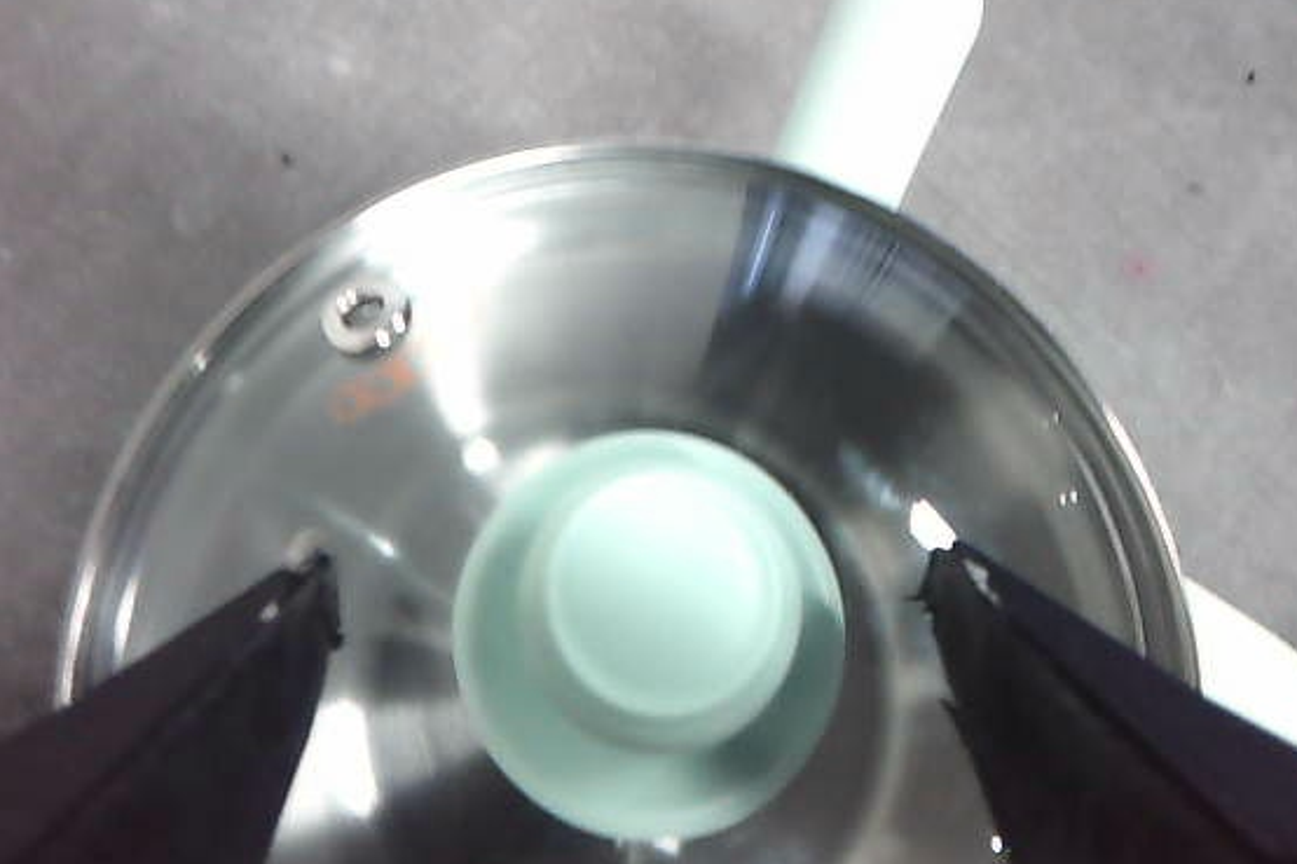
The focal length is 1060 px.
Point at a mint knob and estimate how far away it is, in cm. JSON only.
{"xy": [661, 593], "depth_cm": 11.3}
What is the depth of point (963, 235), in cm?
34.3
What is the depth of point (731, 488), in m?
0.12
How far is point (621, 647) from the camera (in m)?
0.11
